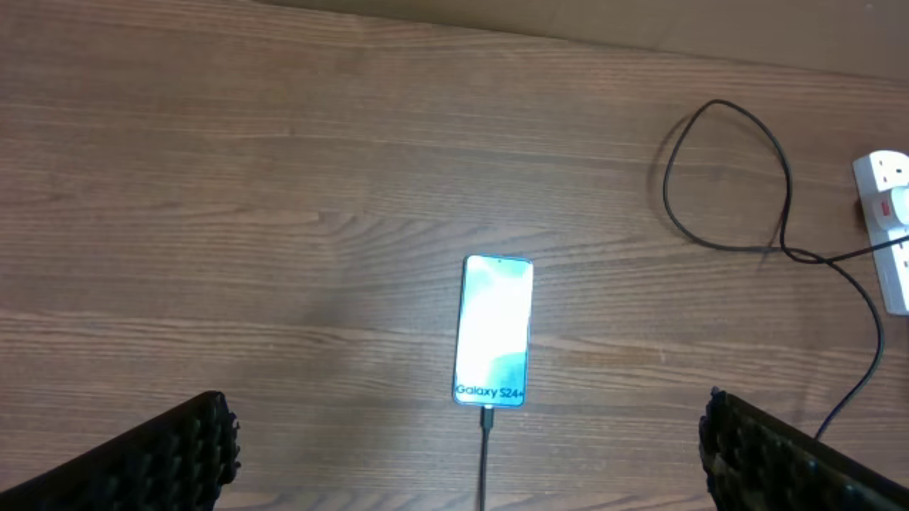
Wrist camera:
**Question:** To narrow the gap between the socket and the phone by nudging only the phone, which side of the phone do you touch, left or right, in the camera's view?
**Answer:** left

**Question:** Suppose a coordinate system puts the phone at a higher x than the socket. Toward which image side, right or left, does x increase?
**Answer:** left

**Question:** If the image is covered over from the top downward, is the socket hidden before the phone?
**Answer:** yes

